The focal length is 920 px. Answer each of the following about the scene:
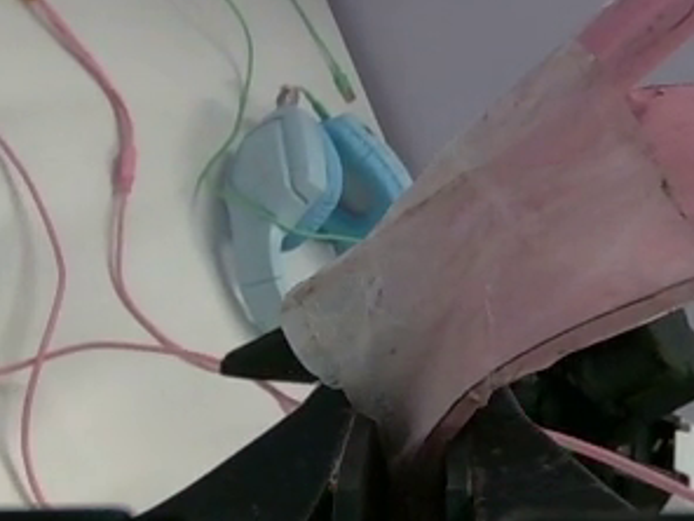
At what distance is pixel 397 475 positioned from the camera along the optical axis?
4.48 inches

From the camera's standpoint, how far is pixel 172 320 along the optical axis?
668 millimetres

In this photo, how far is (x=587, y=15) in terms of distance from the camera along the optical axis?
0.867 metres

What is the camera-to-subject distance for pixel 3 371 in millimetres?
552

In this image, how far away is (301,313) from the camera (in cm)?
13.8

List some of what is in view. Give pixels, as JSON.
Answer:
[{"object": "flat pink band", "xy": [685, 179]}]

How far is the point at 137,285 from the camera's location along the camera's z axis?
2.145ft

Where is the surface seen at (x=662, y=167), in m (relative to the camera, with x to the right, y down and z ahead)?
(0.038, -0.011, 0.108)

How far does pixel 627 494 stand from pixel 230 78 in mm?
501

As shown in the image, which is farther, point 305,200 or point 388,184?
point 388,184

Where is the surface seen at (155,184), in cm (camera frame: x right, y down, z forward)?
(-14.0, -5.7, 70.1)

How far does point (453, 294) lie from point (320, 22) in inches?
35.24

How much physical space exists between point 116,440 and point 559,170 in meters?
0.529

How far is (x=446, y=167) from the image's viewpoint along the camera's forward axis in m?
0.123

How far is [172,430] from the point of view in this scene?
2.080 ft

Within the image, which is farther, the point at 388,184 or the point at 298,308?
the point at 388,184

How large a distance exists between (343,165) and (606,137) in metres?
0.678

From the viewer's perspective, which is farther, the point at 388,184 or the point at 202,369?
the point at 388,184
